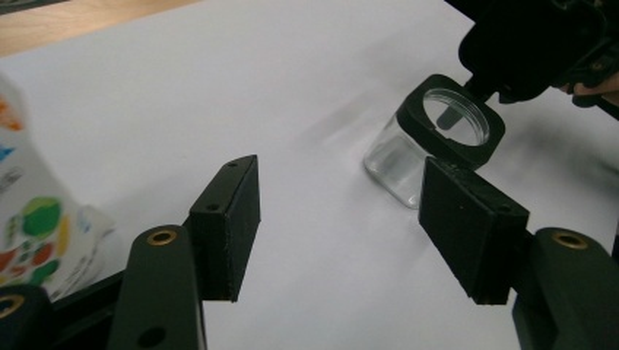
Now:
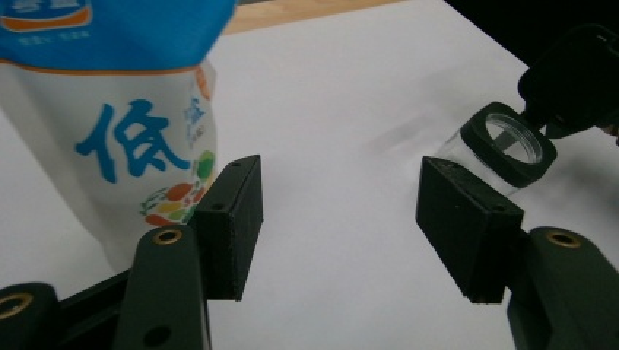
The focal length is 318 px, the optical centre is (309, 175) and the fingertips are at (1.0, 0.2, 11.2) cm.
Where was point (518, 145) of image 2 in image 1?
[465, 121]
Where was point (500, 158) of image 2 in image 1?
[441, 144]
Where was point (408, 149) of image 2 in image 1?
[348, 136]
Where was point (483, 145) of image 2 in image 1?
[422, 130]
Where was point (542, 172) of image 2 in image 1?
[489, 155]
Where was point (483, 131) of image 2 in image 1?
[421, 114]
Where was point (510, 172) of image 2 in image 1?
[453, 160]
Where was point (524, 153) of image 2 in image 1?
[471, 131]
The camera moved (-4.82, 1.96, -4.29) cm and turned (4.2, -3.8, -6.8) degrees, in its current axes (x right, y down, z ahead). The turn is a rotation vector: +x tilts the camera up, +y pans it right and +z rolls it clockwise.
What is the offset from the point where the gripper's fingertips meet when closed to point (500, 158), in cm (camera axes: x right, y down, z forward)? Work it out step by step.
In image 1: (441, 144)
Lens distortion: small
Without the rotation = (441, 144) rotated by (-4.2, 3.8, 6.8) degrees = (467, 184)
Shift in x = 467 - 500 = -33 px
Pixels from centre = 467 - 309 = 158 px
Depth = (focal length * move right - pixels from centre * move ahead) / shift = (318 * (-4.82) - 158 * (-4.29)) / (-33) = (-1532.76 - (-677.82)) / (-33) = -854.94 / (-33) = 25.9 cm
Right of the camera = (x - centre x) * depth / focal length = (500 - 309) * 25.9 / 318 = 15.6 cm
Down from the camera = (y - centre y) * depth / focal length = (158 - 175) * 25.9 / 318 = -1.4 cm
Offset = (right, down, depth) - fingertips = (15.6, -1.4, 25.9) - (1.0, 0.2, 11.2) = (14.6, -1.6, 14.7) cm
Is that point where the fingertips would close? no
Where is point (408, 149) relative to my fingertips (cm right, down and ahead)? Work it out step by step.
In image 1: (348, 136)
Lens distortion: small
Without the rotation = (348, 136) rotated by (-4.2, 3.8, 6.8) degrees = (372, 165)
Shift in x = 372 - 408 = -36 px
Pixels from centre = 372 - 309 = 63 px
Depth = (focal length * move right - pixels from centre * move ahead) / shift = (318 * (-4.82) - 63 * (-4.29)) / (-36) = (-1532.76 - (-270.27)) / (-36) = -1262.49 / (-36) = 35.1 cm
Right of the camera = (x - centre x) * depth / focal length = (408 - 309) * 35.1 / 318 = 10.9 cm
Down from the camera = (y - centre y) * depth / focal length = (149 - 175) * 35.1 / 318 = -2.9 cm
Offset = (right, down, depth) - fingertips = (10.9, -2.9, 35.1) - (1.0, 0.2, 11.2) = (9.9, -3.1, 23.9) cm
Is that point where the fingertips would close? no
